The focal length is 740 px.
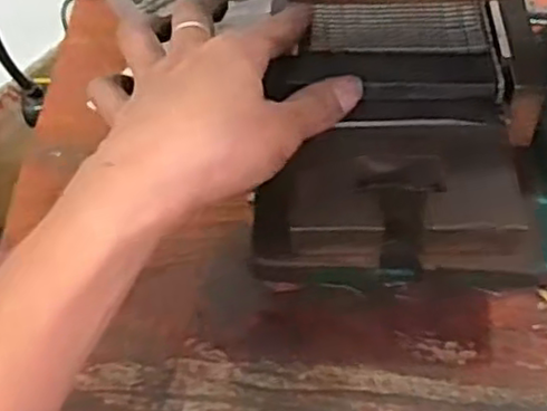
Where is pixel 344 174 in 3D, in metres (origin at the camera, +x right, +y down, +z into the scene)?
(0.033, -0.014, 0.338)

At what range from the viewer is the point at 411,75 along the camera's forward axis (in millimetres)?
341

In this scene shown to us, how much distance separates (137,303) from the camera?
1.361 ft

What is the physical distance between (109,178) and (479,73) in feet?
0.587

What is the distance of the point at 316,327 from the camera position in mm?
404

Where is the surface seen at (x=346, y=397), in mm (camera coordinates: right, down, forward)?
(38, 97, 375)

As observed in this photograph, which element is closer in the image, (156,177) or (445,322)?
(156,177)

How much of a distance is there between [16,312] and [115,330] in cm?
17.3

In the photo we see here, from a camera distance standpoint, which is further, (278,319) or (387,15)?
(278,319)

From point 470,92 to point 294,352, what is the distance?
16.4 centimetres

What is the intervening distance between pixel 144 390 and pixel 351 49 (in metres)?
0.201

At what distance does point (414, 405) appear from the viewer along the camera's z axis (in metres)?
0.372

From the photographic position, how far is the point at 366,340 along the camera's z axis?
1.317ft

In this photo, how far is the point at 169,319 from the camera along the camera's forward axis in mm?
409

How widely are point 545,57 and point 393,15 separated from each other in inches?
3.09

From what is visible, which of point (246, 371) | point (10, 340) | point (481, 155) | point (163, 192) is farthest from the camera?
point (246, 371)

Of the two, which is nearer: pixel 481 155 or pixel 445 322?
pixel 481 155

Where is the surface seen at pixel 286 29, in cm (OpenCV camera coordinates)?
(0.6, -7.8, 33.0)

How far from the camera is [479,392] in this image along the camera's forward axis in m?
0.373

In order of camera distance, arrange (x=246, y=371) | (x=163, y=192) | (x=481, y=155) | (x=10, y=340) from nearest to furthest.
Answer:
(x=10, y=340) → (x=163, y=192) → (x=481, y=155) → (x=246, y=371)

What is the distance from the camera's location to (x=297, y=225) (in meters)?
0.322

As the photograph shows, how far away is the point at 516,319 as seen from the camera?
0.398 m

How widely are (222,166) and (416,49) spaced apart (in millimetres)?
125
